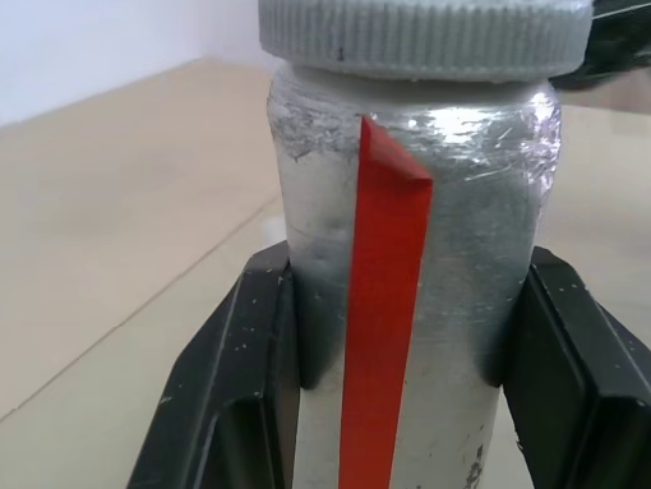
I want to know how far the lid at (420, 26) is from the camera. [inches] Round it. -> about 2 inches
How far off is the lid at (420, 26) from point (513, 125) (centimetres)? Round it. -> about 2 centimetres
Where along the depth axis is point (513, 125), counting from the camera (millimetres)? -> about 62 millimetres
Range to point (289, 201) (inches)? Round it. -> about 3 inches
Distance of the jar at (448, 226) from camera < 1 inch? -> no
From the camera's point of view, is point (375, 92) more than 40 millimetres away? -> yes
